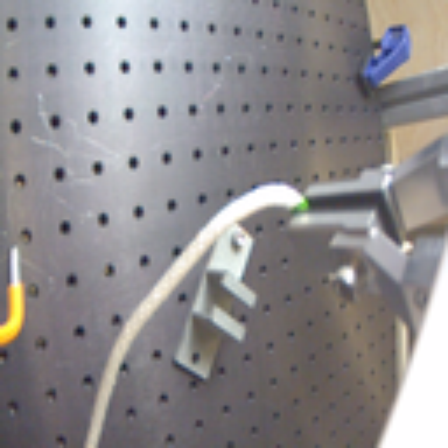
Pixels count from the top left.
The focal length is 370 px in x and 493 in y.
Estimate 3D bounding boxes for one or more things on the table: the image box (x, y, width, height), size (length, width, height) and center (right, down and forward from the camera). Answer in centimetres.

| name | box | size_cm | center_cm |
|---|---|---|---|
| metal bracket | [175, 224, 81, 154] | [8.7, 3.2, 2.9] | [0.0, 4.1, 25.4] |

